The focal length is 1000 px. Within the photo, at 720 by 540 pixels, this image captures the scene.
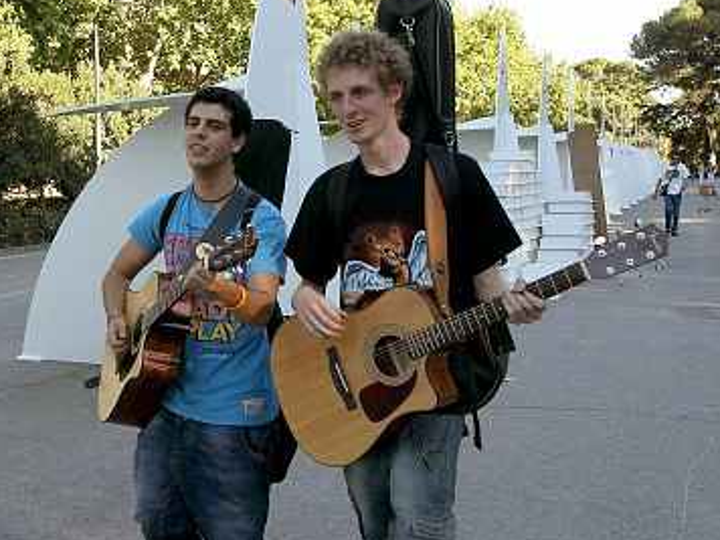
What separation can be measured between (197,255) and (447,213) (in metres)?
0.74

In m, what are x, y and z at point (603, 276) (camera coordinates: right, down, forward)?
(0.68, 0.01, 2.97)

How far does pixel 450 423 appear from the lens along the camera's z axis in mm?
2776

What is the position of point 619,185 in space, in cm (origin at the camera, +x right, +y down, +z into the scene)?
(867, -294, 3515)

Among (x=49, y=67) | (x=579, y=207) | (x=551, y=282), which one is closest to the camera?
(x=551, y=282)

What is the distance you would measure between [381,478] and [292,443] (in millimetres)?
393

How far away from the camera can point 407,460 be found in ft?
9.11

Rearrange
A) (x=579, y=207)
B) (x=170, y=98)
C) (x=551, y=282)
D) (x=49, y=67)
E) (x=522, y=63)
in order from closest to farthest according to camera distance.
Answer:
(x=551, y=282) < (x=170, y=98) < (x=579, y=207) < (x=49, y=67) < (x=522, y=63)

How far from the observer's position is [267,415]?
307 cm

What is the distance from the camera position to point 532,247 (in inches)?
650

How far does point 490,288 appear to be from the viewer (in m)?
2.74

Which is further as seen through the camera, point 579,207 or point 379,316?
point 579,207

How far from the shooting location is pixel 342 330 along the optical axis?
108 inches

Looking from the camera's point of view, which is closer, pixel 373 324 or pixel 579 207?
pixel 373 324

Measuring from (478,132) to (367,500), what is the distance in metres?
19.1

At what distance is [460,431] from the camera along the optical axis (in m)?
2.82

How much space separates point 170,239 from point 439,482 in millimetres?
1083

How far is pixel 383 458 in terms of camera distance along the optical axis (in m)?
2.88

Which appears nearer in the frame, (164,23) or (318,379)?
(318,379)

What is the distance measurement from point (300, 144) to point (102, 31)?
82.3 ft

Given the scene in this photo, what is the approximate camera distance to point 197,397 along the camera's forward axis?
3028 mm

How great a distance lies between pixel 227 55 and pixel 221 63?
0.54m

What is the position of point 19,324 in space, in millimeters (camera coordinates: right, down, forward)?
(-3802, 627, 10837)
